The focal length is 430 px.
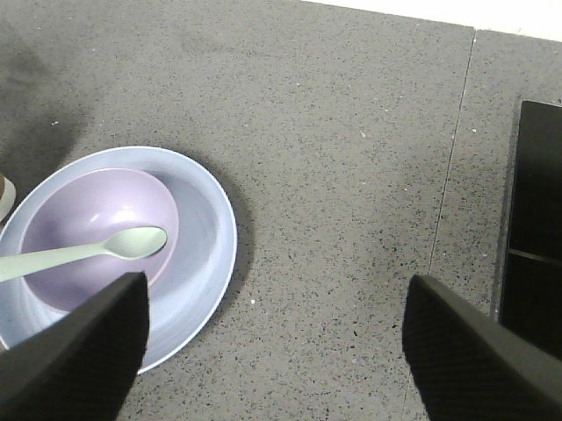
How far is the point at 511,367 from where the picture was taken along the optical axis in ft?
0.244

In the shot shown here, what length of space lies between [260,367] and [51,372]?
0.309m

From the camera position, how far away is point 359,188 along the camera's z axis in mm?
438

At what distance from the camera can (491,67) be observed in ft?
1.663

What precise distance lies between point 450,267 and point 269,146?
22.0 cm

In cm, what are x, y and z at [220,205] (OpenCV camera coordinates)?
(-5.7, 0.9, 41.2)

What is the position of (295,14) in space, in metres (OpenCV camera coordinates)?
(0.019, -0.244, 0.581)

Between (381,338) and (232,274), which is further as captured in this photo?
(232,274)

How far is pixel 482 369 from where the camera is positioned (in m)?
0.077

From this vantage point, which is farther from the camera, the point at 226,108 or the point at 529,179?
the point at 226,108

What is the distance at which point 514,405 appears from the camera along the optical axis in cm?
6.7

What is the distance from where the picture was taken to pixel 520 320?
36.1 cm

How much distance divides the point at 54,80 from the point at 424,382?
589 mm

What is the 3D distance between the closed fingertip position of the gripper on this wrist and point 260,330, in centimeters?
26.7

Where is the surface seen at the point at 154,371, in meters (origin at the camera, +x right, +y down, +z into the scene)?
(-0.104, 0.145, 0.361)

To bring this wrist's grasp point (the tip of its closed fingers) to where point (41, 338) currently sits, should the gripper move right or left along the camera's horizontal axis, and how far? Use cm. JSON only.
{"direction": "left", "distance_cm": 4.4}

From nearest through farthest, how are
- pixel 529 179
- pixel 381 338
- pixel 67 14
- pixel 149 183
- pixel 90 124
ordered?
1. pixel 381 338
2. pixel 149 183
3. pixel 529 179
4. pixel 90 124
5. pixel 67 14

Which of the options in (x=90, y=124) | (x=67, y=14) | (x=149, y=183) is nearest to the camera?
(x=149, y=183)

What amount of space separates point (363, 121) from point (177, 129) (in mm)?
211

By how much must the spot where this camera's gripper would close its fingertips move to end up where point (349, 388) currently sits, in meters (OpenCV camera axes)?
(0.054, 0.121, 0.223)

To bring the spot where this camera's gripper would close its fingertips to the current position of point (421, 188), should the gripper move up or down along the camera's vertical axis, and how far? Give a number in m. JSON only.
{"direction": "up", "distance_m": 0.039}

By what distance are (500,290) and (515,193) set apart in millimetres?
103

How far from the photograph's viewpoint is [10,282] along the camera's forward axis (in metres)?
0.390

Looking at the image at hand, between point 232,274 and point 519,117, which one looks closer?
point 232,274

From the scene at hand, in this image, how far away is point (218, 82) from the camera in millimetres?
528

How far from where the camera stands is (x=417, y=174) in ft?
1.447

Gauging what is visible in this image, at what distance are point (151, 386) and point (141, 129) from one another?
279 millimetres
